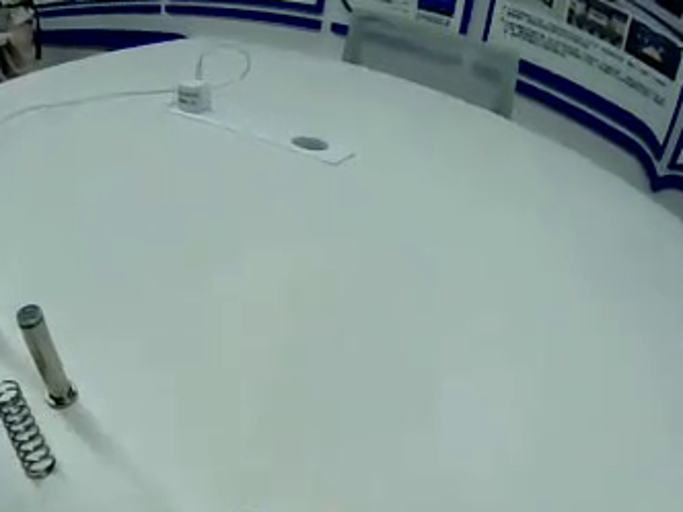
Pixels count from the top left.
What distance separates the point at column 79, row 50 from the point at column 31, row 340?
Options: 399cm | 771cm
399cm
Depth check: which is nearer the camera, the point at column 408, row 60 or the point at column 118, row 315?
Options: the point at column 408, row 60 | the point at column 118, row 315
the point at column 118, row 315
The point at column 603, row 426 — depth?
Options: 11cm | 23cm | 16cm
23cm
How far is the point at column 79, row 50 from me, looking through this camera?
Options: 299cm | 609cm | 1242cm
299cm
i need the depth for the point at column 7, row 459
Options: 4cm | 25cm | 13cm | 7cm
13cm
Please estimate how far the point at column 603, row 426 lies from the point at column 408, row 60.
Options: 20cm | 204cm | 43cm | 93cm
93cm
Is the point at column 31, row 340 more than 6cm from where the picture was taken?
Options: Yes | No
Yes
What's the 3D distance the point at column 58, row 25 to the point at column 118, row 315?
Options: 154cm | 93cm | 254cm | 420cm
420cm
